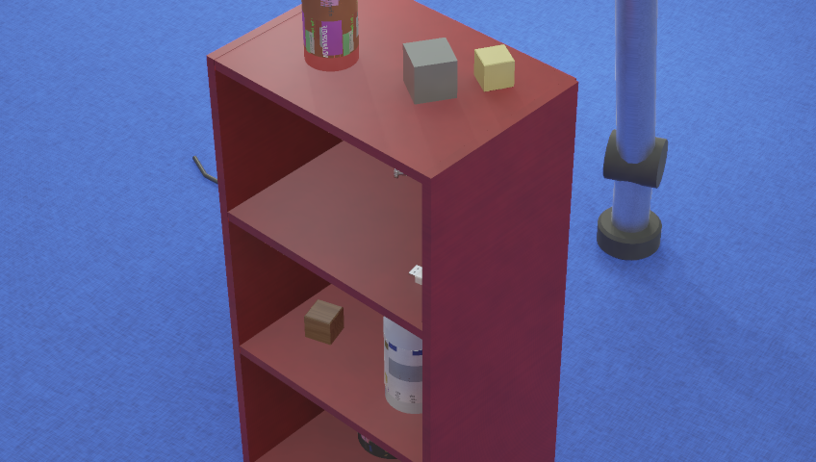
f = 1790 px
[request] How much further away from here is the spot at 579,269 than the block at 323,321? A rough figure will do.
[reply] 0.4 m, approximately.
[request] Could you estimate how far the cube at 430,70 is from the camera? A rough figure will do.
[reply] Depth: 1.6 m.
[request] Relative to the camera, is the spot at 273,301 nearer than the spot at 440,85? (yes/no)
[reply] no
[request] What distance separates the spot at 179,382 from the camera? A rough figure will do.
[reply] It's about 2.1 m away.
